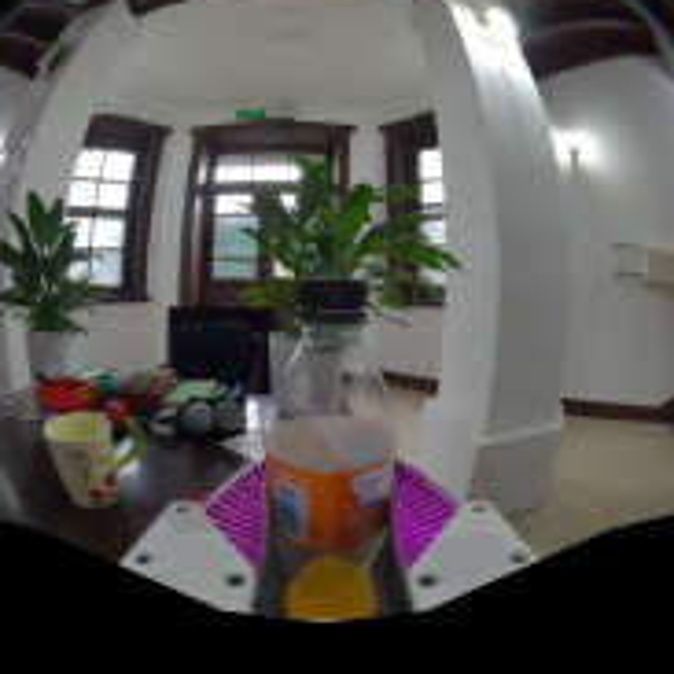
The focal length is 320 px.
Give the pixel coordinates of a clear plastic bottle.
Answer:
(329, 454)

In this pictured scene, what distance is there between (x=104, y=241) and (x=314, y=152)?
280.1 centimetres

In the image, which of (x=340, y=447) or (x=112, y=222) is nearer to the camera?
(x=340, y=447)

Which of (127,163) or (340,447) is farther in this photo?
(127,163)

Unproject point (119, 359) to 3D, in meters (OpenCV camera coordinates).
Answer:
(-2.429, 0.263, 3.006)

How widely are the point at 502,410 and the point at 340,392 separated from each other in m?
1.198

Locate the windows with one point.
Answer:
(108, 233)

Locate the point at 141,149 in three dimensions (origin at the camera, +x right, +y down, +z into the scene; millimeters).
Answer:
(-2410, -2330, 2918)

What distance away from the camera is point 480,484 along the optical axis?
1.079 m

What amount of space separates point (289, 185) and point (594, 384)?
3951 millimetres

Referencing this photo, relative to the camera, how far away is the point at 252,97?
9.471 ft

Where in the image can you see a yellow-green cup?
(82, 458)

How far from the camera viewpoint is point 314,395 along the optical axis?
0.103 m

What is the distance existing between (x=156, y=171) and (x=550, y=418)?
4.295 m

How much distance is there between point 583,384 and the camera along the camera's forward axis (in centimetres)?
219.1

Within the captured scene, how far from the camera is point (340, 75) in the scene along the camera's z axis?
2.515 meters

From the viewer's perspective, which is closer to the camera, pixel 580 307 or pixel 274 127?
pixel 580 307

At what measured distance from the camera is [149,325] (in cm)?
333.8

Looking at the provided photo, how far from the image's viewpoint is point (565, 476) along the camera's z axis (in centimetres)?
135.4

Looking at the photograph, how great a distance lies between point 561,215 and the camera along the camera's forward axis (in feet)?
3.255

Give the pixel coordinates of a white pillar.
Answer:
(491, 233)
